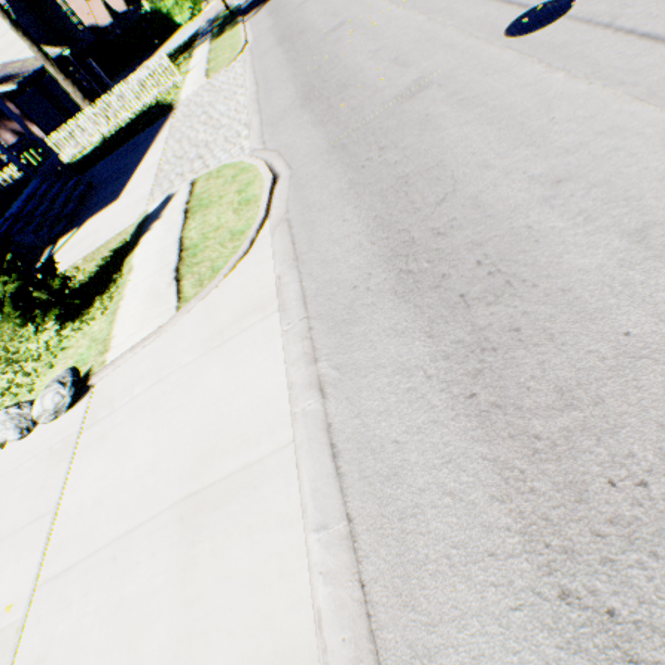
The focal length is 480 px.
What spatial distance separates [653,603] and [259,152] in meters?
10.6

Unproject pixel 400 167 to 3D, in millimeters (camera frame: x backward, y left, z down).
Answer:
(-6903, -1013, -2342)

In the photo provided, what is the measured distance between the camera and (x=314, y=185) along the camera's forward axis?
8.10 metres

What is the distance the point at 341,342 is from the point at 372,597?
2553 millimetres

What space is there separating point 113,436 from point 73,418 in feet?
4.48

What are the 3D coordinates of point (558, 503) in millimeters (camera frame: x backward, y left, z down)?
(-2797, -1431, 1082)

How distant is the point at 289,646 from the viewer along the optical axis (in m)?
3.14

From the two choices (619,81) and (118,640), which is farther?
(619,81)

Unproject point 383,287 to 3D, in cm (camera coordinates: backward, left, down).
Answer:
(-524, -58, -48)

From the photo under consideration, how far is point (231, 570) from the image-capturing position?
3.82 m

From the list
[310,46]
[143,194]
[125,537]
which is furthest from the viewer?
[310,46]

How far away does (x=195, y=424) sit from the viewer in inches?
213

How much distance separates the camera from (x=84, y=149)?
83.3 ft

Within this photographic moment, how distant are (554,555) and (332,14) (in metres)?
18.3

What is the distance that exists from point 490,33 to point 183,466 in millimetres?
8603

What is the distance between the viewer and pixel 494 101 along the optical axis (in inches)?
264

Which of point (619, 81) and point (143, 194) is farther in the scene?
point (143, 194)

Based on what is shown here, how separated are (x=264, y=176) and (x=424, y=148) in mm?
3602

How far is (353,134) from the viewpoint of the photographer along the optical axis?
8.70m

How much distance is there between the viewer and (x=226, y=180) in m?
10.4

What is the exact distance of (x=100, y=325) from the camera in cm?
910

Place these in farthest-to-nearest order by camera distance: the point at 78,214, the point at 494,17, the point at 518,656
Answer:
the point at 78,214 > the point at 494,17 > the point at 518,656

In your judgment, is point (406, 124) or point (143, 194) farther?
point (143, 194)
